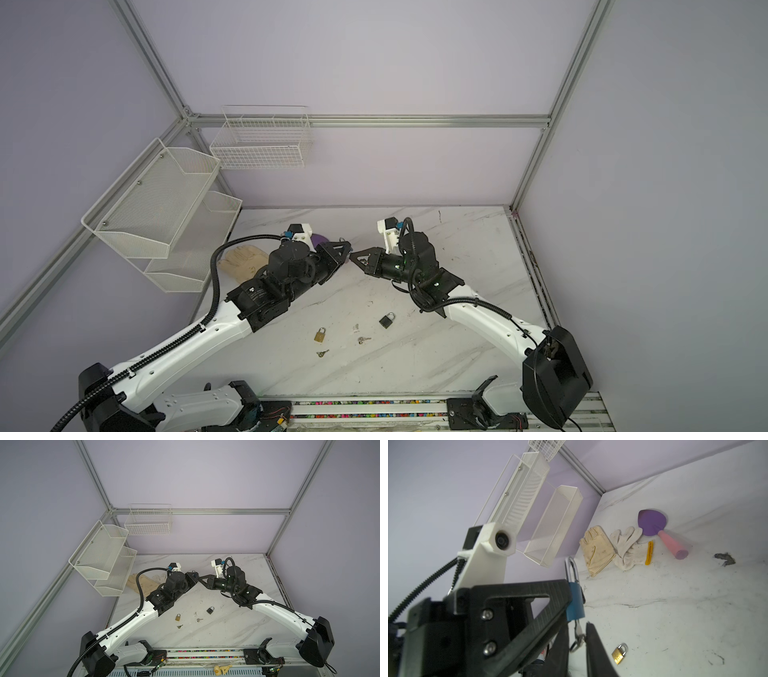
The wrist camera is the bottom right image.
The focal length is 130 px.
**Question:** My fingers vs the purple trowel at (652, 522): how far apart, left to right? Answer in a sentence.
**Answer:** The off-center distance of the purple trowel at (652, 522) from the gripper centerline is 23.8 cm to the right.

**Question:** Find the gripper displacement, left-right and up-down in the camera view, that aligns it with the blue padlock at (574, 602). Answer in a sentence.
**Answer:** Pointing the fingers straight at the blue padlock at (574, 602) calls for a shift of 0.0 cm to the right and 1.6 cm up.

**Question:** How far should the end effector advance along its axis to be level with the purple trowel at (652, 522)? Answer in a sentence.
**Answer:** For the fingertips to be even with the purple trowel at (652, 522), the arm must advance 34.0 cm.

**Question:** How far does the hand need to go straight ahead to be even with the blue padlock at (574, 602)? Answer in a sentence.
**Answer:** The approach-axis offset between the TCP and the blue padlock at (574, 602) is 1.0 cm.

